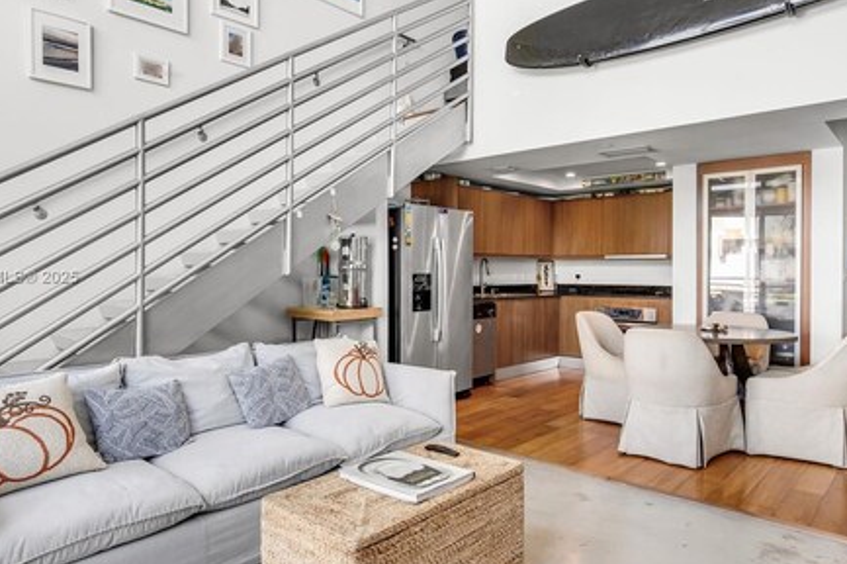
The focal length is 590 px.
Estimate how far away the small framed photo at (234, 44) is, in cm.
450.4
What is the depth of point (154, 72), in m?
4.012
